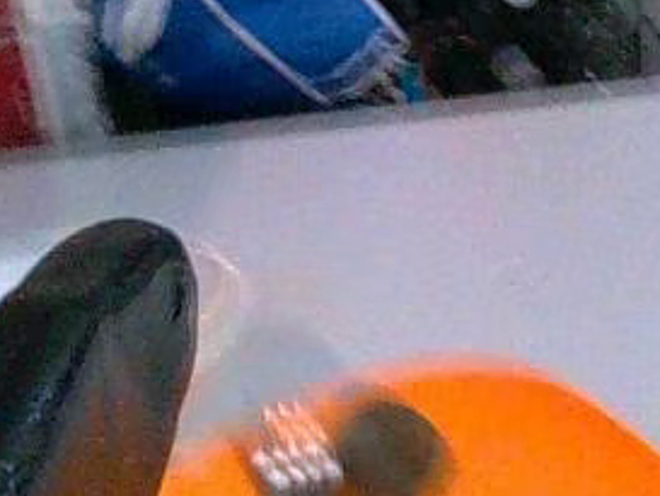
the spot at pixel (25, 291) distance from the spot at pixel (211, 18) (centimeters): 83
farthest of the spot at pixel (467, 436) and the spot at pixel (25, 291): spot at pixel (467, 436)
depth reading for the spot at pixel (211, 18) (centimeters): 88
farther from camera (the spot at pixel (32, 3) vs the spot at pixel (64, 441)): spot at pixel (32, 3)
depth reading for the spot at pixel (414, 6) (centimeters): 108
the spot at pixel (385, 88) depth estimate (centimeters): 93
dist the spot at pixel (467, 436) to the spot at pixel (32, 3) (centimeters): 66
